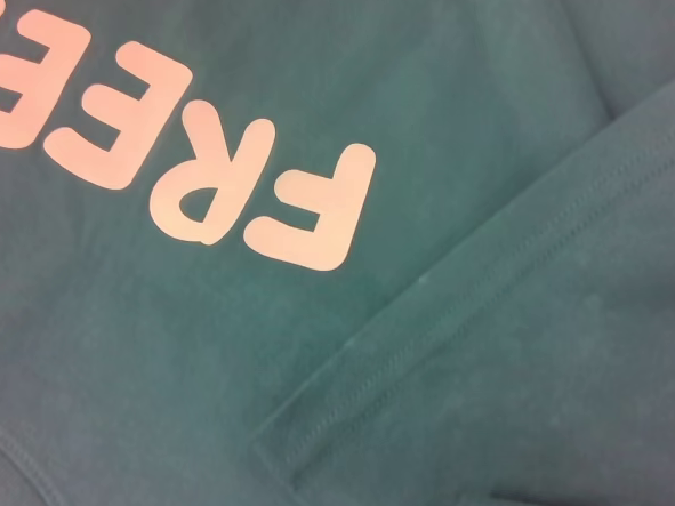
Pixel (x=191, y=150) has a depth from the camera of 10 inches.
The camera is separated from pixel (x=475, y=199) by 9 inches.
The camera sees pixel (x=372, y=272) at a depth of 9 inches.
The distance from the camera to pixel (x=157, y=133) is 10 inches.
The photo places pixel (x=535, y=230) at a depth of 9 inches.
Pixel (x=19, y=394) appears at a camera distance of 9 inches.
